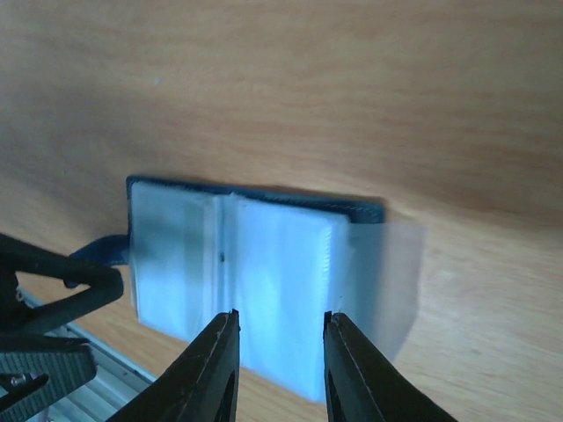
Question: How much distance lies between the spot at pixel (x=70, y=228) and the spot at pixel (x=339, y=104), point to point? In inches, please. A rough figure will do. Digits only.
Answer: 9

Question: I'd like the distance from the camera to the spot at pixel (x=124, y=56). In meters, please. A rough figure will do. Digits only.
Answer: 0.20

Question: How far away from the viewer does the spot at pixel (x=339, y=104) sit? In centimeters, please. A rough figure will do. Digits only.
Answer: 15

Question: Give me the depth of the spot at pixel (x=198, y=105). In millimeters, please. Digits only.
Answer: 184

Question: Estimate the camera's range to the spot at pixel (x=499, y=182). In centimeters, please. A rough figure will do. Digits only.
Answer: 13

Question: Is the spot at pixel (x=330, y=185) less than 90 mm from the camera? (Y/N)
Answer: N

